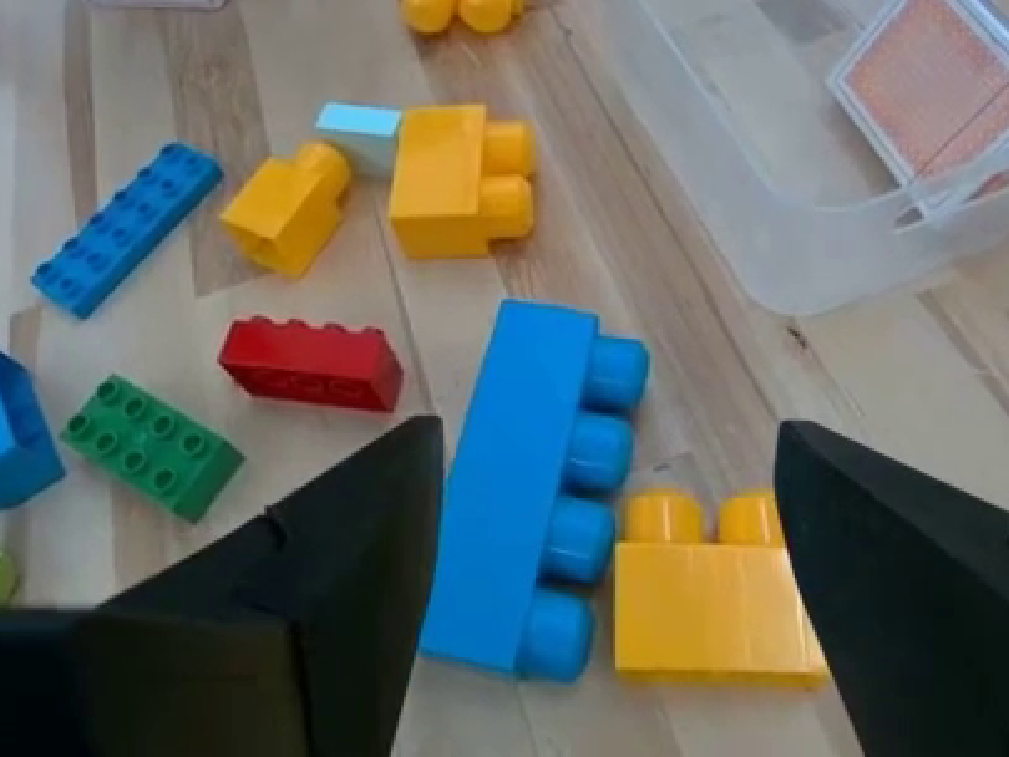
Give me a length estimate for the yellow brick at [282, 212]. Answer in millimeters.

Roughly 60 mm at its longest.

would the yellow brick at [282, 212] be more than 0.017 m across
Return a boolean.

true

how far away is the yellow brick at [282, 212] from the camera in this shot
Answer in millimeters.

The depth is 347 mm.

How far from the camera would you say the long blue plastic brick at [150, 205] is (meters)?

Looks like 0.382 m.

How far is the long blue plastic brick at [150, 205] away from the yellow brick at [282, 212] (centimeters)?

Around 8.2 cm.

